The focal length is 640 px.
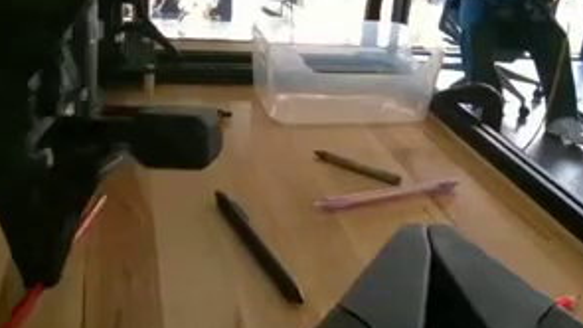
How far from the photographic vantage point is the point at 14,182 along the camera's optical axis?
0.318 metres

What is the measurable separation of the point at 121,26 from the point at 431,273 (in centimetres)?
70.8

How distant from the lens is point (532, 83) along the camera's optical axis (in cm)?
332.6

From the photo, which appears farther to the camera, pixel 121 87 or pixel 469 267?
pixel 121 87

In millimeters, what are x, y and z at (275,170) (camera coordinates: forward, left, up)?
(571, 12, -6)

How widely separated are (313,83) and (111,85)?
0.228 m

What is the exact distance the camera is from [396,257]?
90mm

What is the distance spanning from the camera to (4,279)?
1.325 feet

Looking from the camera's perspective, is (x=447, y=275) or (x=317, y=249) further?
(x=317, y=249)

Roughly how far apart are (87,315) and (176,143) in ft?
0.367

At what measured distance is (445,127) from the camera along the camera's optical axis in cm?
70.8

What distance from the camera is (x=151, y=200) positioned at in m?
0.504

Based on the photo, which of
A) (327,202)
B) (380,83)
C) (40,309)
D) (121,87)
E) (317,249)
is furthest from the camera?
(121,87)

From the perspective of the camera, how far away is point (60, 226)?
34.3cm

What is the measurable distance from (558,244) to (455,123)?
9.41 inches

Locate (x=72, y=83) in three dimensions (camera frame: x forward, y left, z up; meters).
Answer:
(0.320, 0.104, 0.039)

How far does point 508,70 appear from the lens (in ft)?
11.388

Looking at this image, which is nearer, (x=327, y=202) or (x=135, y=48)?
(x=327, y=202)

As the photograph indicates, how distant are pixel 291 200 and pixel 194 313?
15.8 centimetres

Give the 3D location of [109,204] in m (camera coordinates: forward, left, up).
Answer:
(0.495, 0.133, -0.030)

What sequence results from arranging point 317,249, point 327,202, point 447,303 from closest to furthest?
point 447,303, point 317,249, point 327,202

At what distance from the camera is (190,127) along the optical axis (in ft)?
1.181

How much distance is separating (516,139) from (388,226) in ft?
9.103
